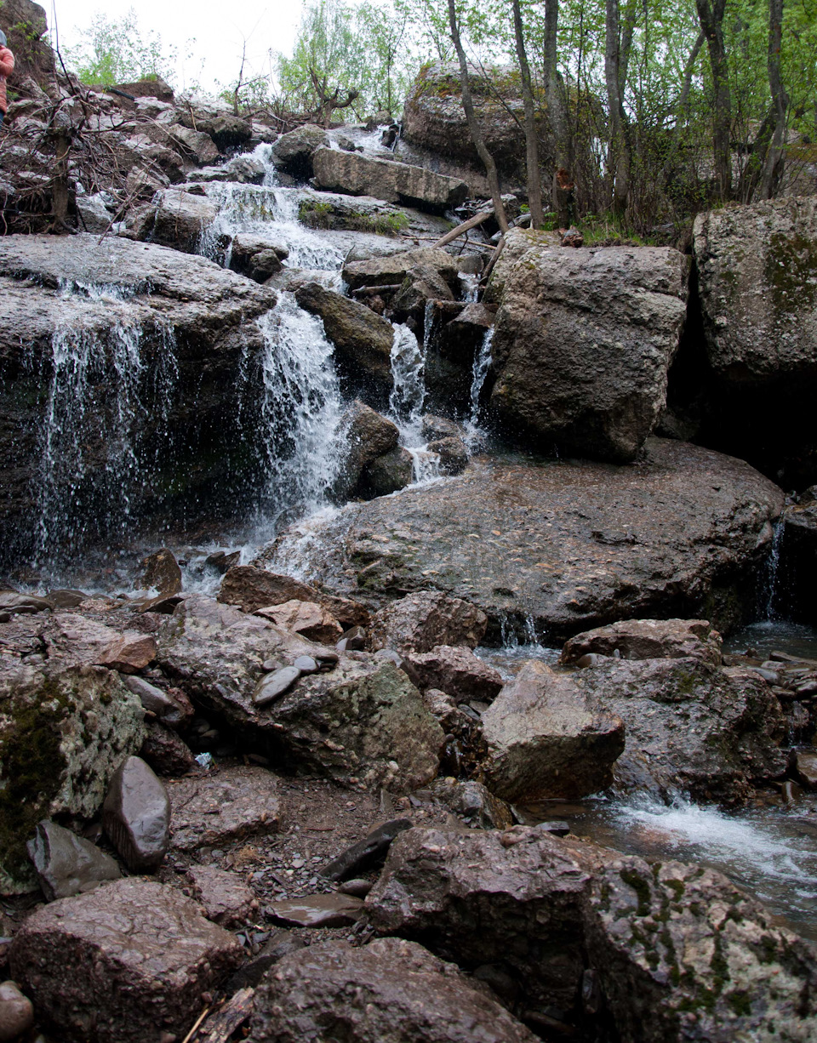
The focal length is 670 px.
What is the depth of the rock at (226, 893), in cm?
209.6
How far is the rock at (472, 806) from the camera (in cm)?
278.1
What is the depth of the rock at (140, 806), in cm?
224.2
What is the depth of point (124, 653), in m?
3.180
